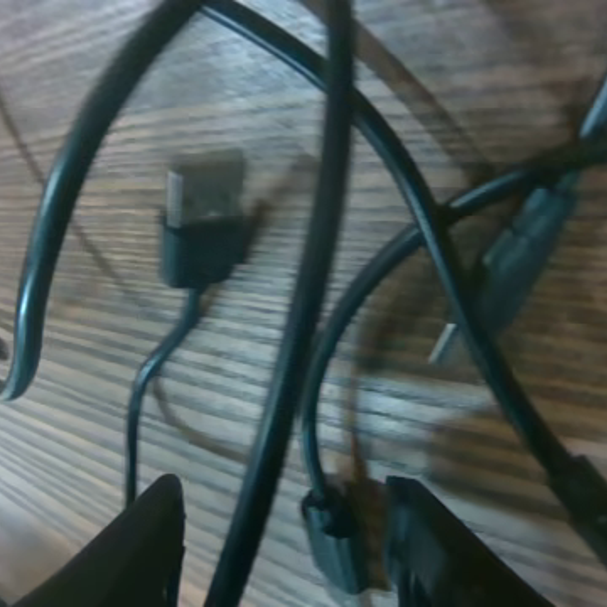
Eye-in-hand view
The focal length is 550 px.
**width of the small USB plug at (204, 221) in millimeters?**
16 millimetres

**Actual length of the small USB plug at (204, 221), please.
[a] 112 millimetres
[b] 13 millimetres
[c] 54 millimetres
[d] 26 millimetres**
d

**What's the camera depth reading for the small USB plug at (204, 221)?
[a] 161 millimetres
[b] 102 millimetres
[c] 64 millimetres**
b

